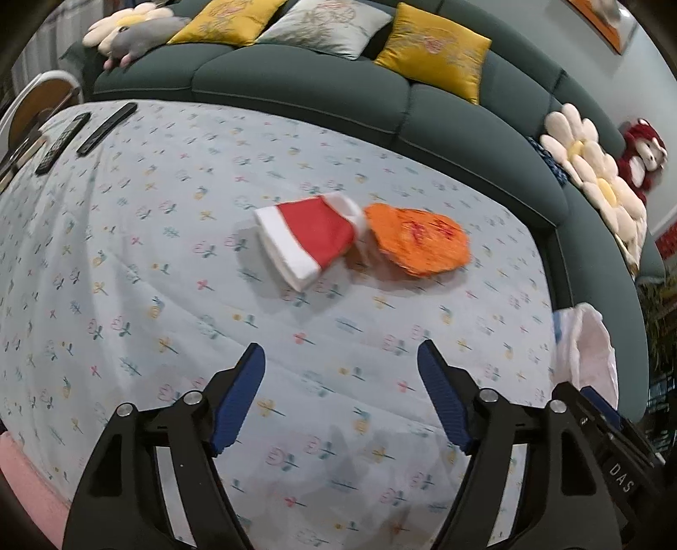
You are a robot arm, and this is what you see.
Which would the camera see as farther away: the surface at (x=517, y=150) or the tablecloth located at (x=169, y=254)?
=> The surface at (x=517, y=150), I'd say.
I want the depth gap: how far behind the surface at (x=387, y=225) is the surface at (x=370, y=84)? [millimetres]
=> 386 mm behind.
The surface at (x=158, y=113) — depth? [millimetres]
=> Estimated at 320 mm.
